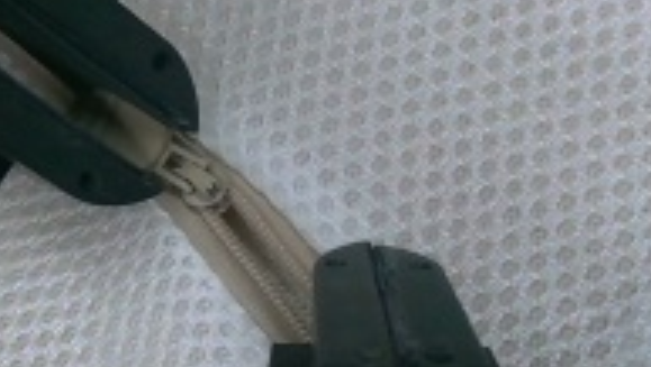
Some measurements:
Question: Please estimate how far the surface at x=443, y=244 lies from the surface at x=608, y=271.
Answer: 25 mm

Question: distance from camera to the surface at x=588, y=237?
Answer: 111 mm

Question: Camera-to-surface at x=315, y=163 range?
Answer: 125 mm

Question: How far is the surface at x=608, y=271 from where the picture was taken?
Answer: 109 mm

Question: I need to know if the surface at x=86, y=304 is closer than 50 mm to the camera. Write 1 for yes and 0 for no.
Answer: 0

